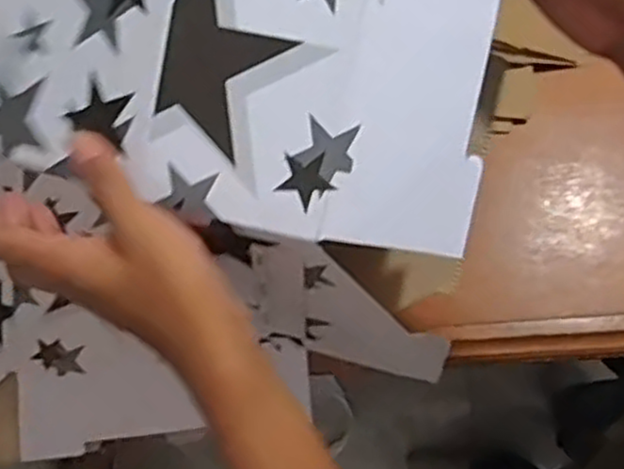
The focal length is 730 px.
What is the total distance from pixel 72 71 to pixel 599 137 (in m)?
0.577

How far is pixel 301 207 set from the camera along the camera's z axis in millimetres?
382

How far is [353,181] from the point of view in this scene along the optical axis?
0.380 m

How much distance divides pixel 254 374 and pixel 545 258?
1.577ft

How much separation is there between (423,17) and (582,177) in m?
0.472

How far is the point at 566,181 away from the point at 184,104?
517 mm

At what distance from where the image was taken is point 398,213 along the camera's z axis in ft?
1.282

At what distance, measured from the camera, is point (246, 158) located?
0.386 m

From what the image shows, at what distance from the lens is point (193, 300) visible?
13.93 inches

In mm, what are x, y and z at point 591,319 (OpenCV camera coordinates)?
(291, 87, 744)

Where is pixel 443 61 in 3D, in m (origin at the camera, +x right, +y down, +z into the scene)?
(0.069, -0.091, 0.370)

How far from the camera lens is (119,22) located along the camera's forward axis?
398mm

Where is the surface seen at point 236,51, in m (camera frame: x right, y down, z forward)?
(-0.038, -0.096, 0.377)

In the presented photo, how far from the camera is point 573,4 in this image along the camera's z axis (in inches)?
15.02

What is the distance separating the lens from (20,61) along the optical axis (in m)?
0.436

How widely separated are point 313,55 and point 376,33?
1.35 inches

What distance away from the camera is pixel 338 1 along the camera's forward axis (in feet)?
1.187

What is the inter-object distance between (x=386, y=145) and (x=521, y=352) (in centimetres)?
44.9
